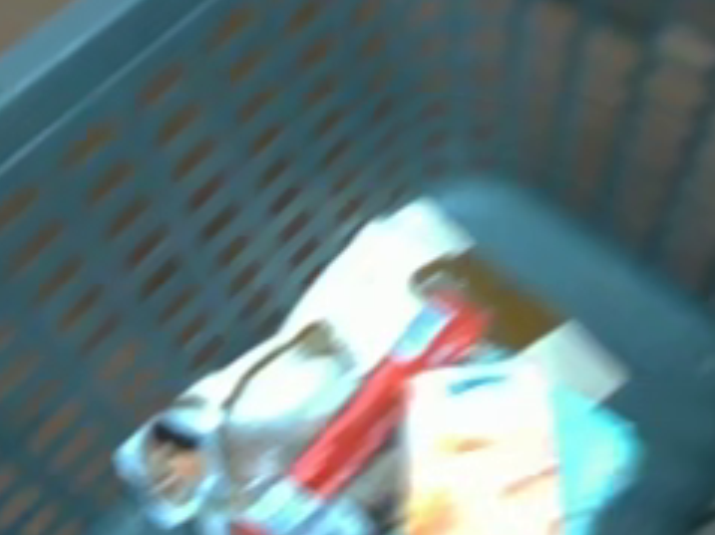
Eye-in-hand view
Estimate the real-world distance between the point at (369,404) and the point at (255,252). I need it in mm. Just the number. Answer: 93
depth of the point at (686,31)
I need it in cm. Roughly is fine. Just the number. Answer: 40
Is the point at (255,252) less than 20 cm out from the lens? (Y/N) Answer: N
